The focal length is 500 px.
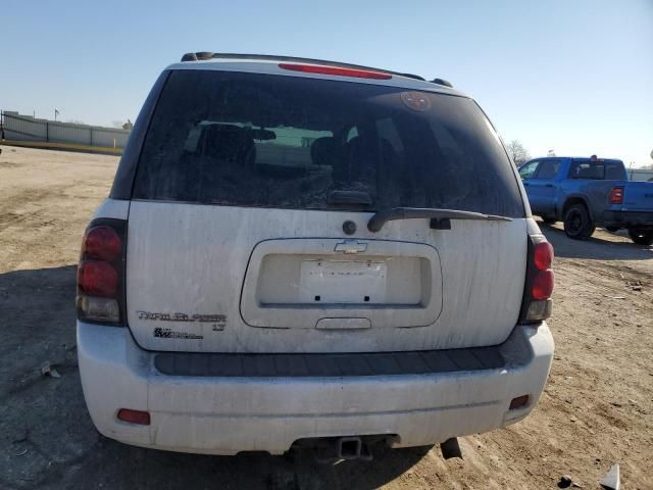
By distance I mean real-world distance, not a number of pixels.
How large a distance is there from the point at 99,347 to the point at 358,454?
115 centimetres

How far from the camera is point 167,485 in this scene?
252 centimetres

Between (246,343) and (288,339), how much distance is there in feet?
0.57

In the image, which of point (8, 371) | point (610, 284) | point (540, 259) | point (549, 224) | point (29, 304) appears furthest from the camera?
point (549, 224)

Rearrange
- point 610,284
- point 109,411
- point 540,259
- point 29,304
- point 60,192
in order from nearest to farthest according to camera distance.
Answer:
point 109,411 < point 540,259 < point 29,304 < point 610,284 < point 60,192

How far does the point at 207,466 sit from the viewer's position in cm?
268

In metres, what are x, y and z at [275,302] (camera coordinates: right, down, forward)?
(-0.21, 0.24, 2.12)

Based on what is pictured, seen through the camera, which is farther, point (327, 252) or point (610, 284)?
point (610, 284)

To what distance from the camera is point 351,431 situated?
2.09m

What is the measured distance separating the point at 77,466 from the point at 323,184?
195 centimetres

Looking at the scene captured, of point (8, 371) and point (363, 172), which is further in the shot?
point (8, 371)

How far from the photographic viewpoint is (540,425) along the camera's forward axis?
338 centimetres

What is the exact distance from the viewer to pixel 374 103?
2418 mm

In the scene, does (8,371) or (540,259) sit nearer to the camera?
(540,259)

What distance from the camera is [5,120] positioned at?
36.5 m

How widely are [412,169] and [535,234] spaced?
2.30 ft

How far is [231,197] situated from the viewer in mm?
2064

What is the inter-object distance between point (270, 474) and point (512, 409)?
1276 millimetres

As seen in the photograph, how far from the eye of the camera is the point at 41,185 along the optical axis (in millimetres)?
12969

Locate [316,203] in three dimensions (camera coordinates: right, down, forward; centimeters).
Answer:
(-4, -17, 213)

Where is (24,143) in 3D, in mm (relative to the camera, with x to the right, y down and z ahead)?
(-20426, -6878, 34188)

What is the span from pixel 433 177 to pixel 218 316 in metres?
1.14

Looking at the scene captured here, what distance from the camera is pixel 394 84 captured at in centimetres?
253
